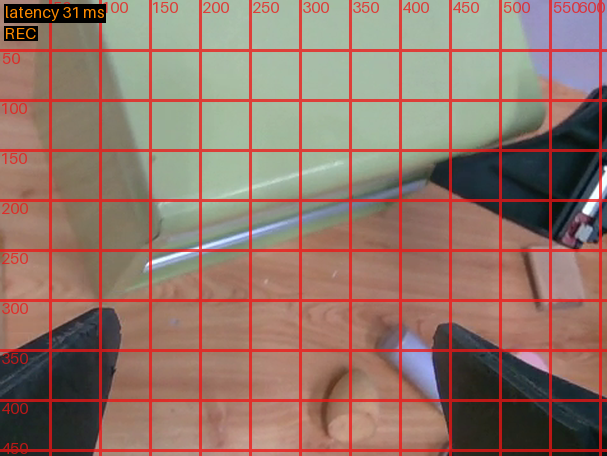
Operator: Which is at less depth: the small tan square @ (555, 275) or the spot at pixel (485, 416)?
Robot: the spot at pixel (485, 416)
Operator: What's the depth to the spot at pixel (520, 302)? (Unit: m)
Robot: 0.563 metres
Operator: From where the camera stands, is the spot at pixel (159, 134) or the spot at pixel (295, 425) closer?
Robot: the spot at pixel (159, 134)
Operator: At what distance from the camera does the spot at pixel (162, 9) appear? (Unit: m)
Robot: 0.237 metres
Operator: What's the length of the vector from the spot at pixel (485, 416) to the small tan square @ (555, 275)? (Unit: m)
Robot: 0.526 metres
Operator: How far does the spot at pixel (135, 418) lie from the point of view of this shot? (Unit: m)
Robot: 0.360 metres
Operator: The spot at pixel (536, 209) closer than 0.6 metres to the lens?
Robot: yes
